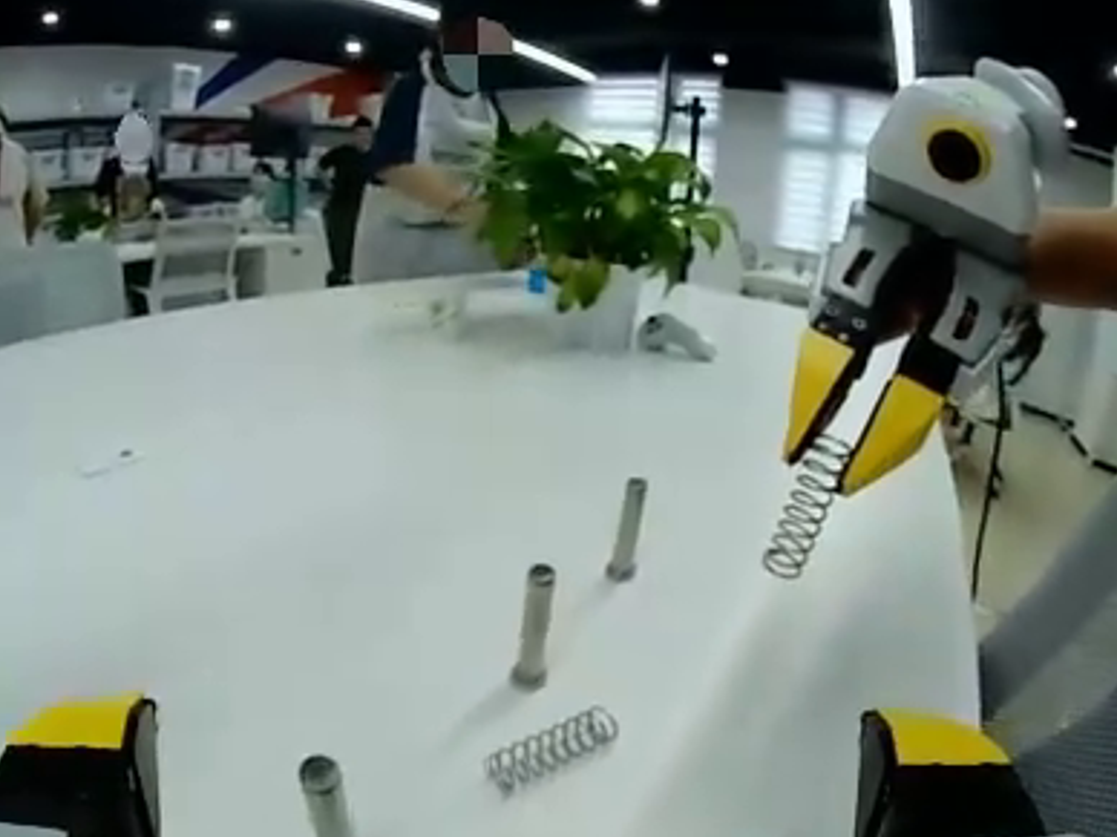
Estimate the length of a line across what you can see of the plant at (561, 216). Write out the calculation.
Actual size ~ 31.7 cm
Edge pixels: (483, 198), (693, 248)
Size in the image = sqrt((693 - 483)**2 + (248 - 198)**2) = 216 px
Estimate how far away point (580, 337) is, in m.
0.88
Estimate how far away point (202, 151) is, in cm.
414.7
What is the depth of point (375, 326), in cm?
92.7
